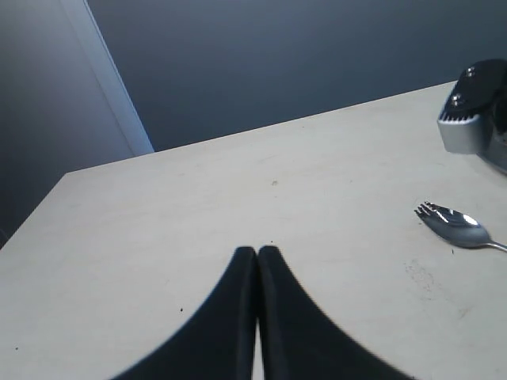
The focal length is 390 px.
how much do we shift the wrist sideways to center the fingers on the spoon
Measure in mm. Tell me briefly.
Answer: For the spoon: 191 millimetres right.
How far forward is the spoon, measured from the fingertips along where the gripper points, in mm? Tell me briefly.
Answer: About 229 millimetres, forward only.
